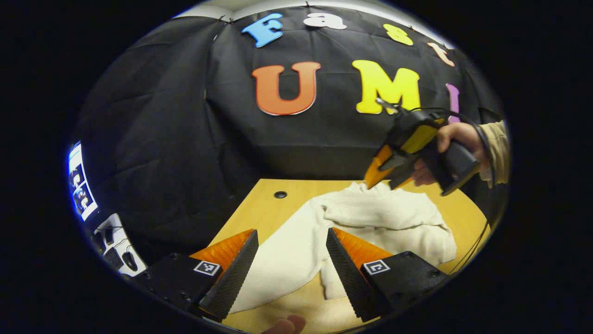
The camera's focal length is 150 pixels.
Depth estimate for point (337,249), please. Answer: around 0.107 metres
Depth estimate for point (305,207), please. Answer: around 0.472 metres
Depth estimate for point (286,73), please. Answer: around 0.502 metres
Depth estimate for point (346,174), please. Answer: around 0.642 metres
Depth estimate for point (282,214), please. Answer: around 0.455 metres
